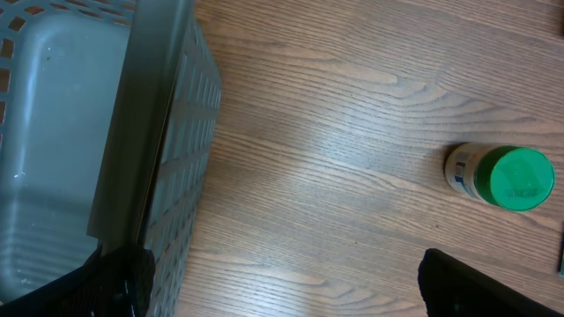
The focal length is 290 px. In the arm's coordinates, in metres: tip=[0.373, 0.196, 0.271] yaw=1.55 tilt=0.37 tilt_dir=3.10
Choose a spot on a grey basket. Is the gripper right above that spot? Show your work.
Grey basket: pixel (120, 164)
Going straight down, the gripper lands at: (281, 166)
Error right in the picture ≈ -0.057 m
Error up in the picture ≈ 0.031 m
Picture right, in the arm's axes = (cos(yaw), sin(yaw)) = (cos(1.55), sin(1.55)) = (0.021, 1.000)
Picture up, in the arm's axes = (-sin(yaw), cos(yaw)) = (-1.000, 0.021)
Move = error right × picture right + error up × picture up = -0.057 × (0.021, 1.000) + 0.031 × (-1.000, 0.021) = (-0.032, -0.056) m
Target = tip + move = (0.373, 0.196) + (-0.032, -0.056) = (0.341, 0.140) m
Length of the move = √((-0.032)² + (-0.056)²) = 0.064 m
Lined up (within 0.02 m)? 0.064 ≥ 0.02, so no
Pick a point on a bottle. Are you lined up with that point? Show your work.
Bottle: pixel (502, 174)
Going straight down, the gripper lands at: (281, 166)
Error right in the picture ≈ 0.223 m
Error up in the picture ≈ 0.003 m
Picture right, in the arm's axes = (cos(yaw), sin(yaw)) = (cos(1.55), sin(1.55)) = (0.021, 1.000)
Picture up, in the arm's axes = (-sin(yaw), cos(yaw)) = (-1.000, 0.021)
Move = error right × picture right + error up × picture up = 0.223 × (0.021, 1.000) + 0.003 × (-1.000, 0.021) = (0.002, 0.223) m
Target = tip + move = (0.373, 0.196) + (0.002, 0.223) = (0.375, 0.419) m
Length of the move = √(0.002² + 0.223²) = 0.223 m
Lined up (within 0.02 m)? 0.223 ≥ 0.02, so no
